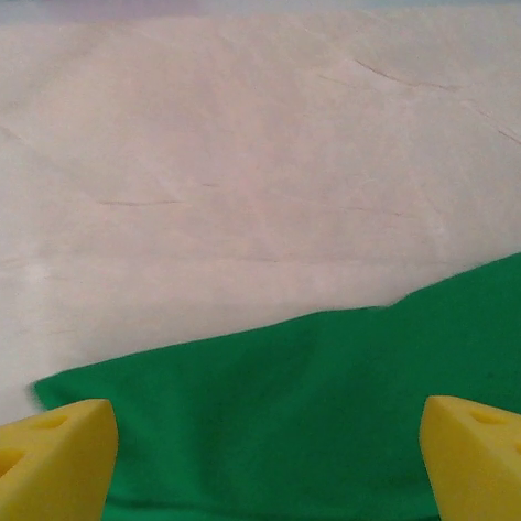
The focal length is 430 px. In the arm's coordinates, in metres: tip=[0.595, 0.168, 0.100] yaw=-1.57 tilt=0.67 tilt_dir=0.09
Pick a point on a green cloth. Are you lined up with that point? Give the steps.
Green cloth: pixel (285, 421)
Where the gripper would land, going straight down: (281, 391)
Error right in the image ≈ 0.002 m
Error up in the image ≈ -0.011 m
Image right, in the arm's axes = (cos(yaw), sin(yaw)) = (cos(-1.57), sin(-1.57)) = (0.001, -1.000)
Image up, in the arm's axes = (-sin(yaw), cos(yaw)) = (1.000, 0.001)
Move = error right × image right + error up × image up = 0.002 × (0.001, -1.000) + (-0.011) × (1.000, 0.001) = (-0.011, -0.002) m
New position = tip + move = (0.595, 0.168) + (-0.011, -0.002) = (0.584, 0.166) m
Distance to move = √((-0.011)² + (-0.002)²) = 0.011 m
Lined up (within 0.02 m)? 0.011 < 0.02, so yes
